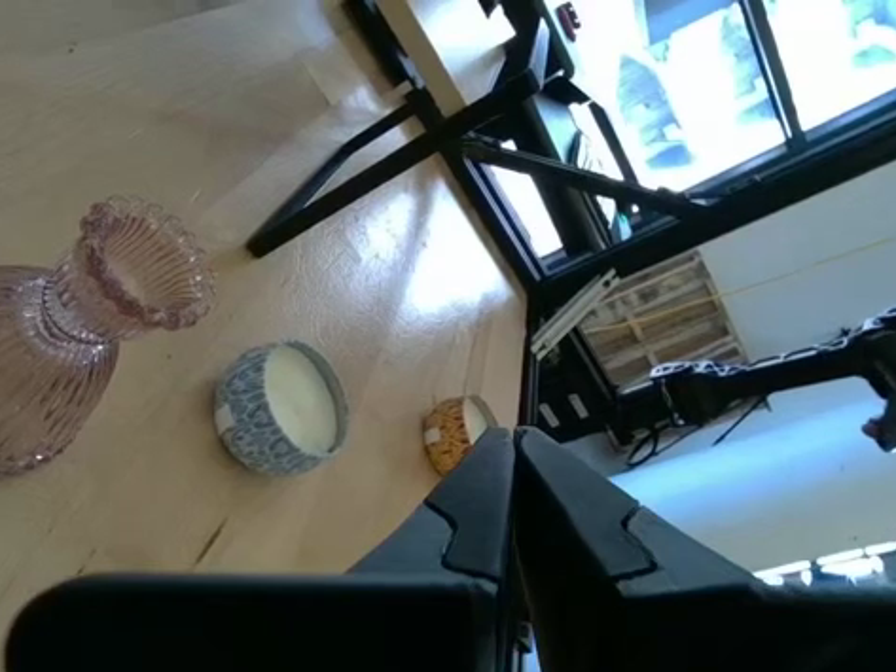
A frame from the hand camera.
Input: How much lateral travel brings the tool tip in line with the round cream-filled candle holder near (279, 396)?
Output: 8.6 cm to the left
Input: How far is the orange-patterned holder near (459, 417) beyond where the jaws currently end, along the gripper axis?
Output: 28.2 cm
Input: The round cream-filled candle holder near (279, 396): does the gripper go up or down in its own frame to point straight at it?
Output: down
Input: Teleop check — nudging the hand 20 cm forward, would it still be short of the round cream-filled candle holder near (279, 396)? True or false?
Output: false
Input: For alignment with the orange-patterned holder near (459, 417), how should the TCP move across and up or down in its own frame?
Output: 0.5 cm to the left, 13.3 cm down
